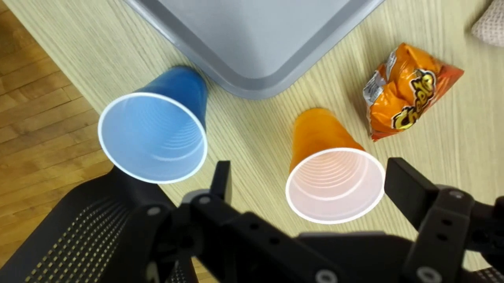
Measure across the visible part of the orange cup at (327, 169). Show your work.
True size ≈ 8.7 cm
Endpoints: (290, 206), (356, 142)
Size in pixels = √((356 − 290)² + (206 − 142)²) = 92 px
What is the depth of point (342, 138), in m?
0.270
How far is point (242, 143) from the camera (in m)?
0.385
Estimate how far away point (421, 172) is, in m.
0.403
